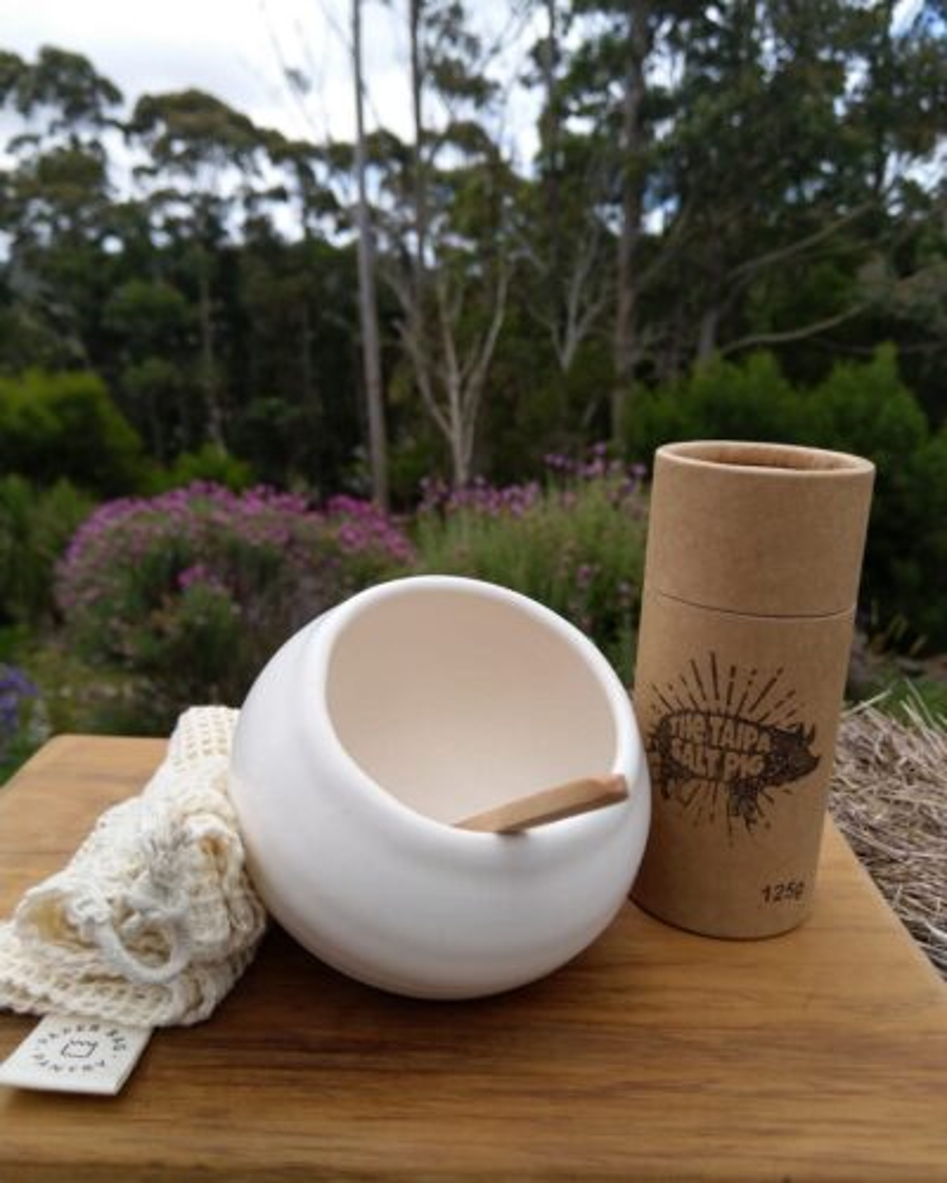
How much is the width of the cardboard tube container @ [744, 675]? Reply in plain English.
Measured across, the cardboard tube container @ [744, 675] comes to 2.5 inches.
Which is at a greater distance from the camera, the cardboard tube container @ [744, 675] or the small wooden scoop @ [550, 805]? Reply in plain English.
Of the two, the cardboard tube container @ [744, 675] and the small wooden scoop @ [550, 805], the farther is the cardboard tube container.
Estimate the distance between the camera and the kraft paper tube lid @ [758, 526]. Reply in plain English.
From the look of it, the kraft paper tube lid @ [758, 526] is 14.6 inches from the camera.
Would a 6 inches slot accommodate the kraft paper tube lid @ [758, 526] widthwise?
Yes.
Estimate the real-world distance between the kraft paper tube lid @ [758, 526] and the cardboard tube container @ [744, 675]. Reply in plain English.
The kraft paper tube lid @ [758, 526] and the cardboard tube container @ [744, 675] sit about 1.8 inches from each other.
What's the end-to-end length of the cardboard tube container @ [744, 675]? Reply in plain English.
A ruler laid along the cardboard tube container @ [744, 675] would read about 5.9 inches.
